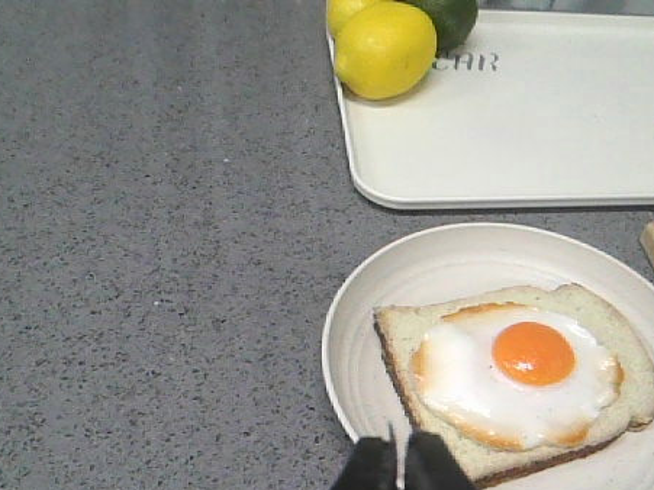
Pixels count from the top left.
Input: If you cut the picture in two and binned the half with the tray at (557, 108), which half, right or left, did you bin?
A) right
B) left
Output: A
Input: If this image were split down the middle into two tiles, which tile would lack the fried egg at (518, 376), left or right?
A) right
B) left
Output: B
